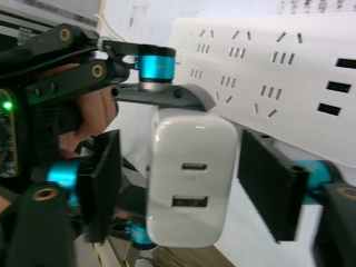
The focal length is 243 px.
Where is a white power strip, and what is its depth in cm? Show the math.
Location: (299, 72)
Endpoints: (280, 14), (280, 139)
Size in pixels = 139 - 14 = 125 px
Actual size ≈ 9.1 cm
Depth = focal length * actual size / size in pixels = 243 * 9.1 / 125 = 17.7 cm
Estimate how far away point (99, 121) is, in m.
0.17
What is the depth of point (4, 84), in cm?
10.3
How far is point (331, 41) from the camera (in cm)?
14.8
